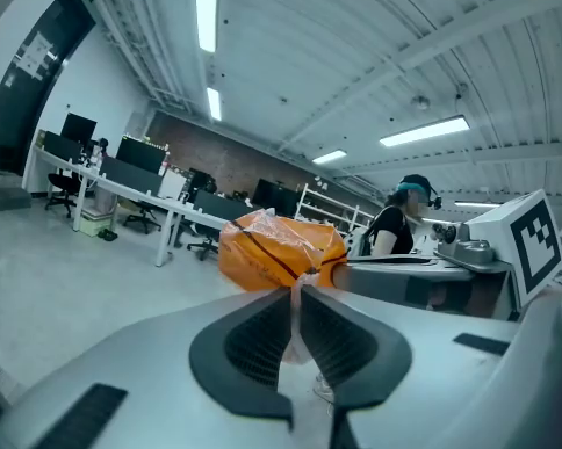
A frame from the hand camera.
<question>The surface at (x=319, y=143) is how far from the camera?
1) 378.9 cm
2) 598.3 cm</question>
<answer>1</answer>
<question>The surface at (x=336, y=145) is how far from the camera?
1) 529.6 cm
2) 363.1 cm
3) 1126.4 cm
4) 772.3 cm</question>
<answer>2</answer>
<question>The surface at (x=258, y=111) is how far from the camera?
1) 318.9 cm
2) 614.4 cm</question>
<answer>1</answer>
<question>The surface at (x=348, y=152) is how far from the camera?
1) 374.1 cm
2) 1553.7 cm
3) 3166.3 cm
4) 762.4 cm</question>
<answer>1</answer>
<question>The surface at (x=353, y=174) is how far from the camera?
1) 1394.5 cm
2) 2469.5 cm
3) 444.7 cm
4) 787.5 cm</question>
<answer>3</answer>
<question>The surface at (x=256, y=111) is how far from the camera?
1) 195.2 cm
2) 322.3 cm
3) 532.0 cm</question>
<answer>2</answer>
